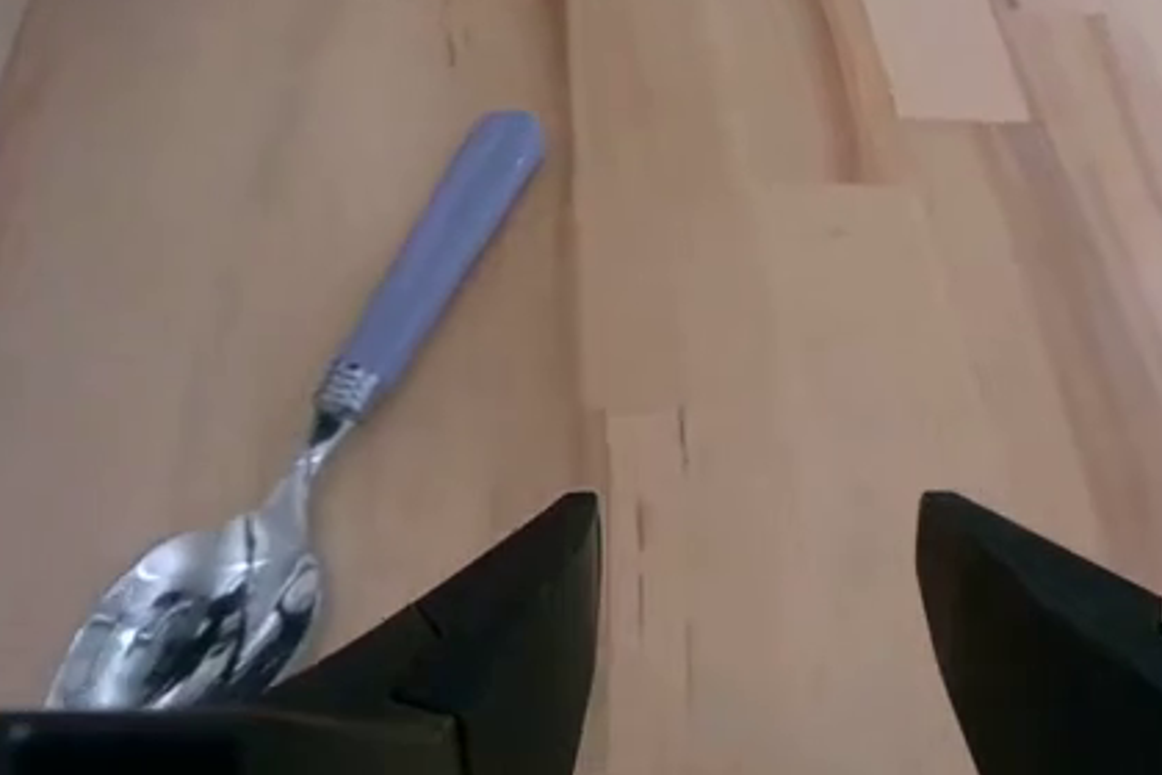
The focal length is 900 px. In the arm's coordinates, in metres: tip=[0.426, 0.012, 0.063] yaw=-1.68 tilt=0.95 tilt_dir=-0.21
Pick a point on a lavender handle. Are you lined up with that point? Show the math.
Lavender handle: pixel (502, 153)
Spot straight below the gripper: (694, 673)
Error right in the picture ≈ -0.049 m
Error up in the picture ≈ 0.119 m
Picture right, in the arm's axes = (cos(yaw), sin(yaw)) = (cos(-1.68), sin(-1.68)) = (-0.109, -0.994)
Picture up, in the arm's axes = (-sin(yaw), cos(yaw)) = (0.994, -0.109)
Move = error right × picture right + error up × picture up = -0.049 × (-0.109, -0.994) + 0.119 × (0.994, -0.109) = (0.124, 0.036) m
Target = tip + move = (0.426, 0.012) + (0.124, 0.036) = (0.550, 0.048) m
Length of the move = √(0.124² + 0.036²) = 0.129 m
Lined up (within 0.02 m)? 0.129 ≥ 0.02, so no
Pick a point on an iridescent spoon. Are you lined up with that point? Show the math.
Iridescent spoon: pixel (192, 632)
Spot straight below the gripper: (694, 673)
Error right in the picture ≈ -0.089 m
Error up in the picture ≈ 0.000 m
Picture right, in the arm's axes = (cos(yaw), sin(yaw)) = (cos(-1.68), sin(-1.68)) = (-0.109, -0.994)
Picture up, in the arm's axes = (-sin(yaw), cos(yaw)) = (0.994, -0.109)
Move = error right × picture right + error up × picture up = -0.089 × (-0.109, -0.994) + 0.000 × (0.994, -0.109) = (0.010, 0.088) m
Target = tip + move = (0.426, 0.012) + (0.010, 0.088) = (0.436, 0.100) m
Length of the move = √(0.010² + 0.088²) = 0.089 m
Lined up (within 0.02 m)? 0.089 ≥ 0.02, so no
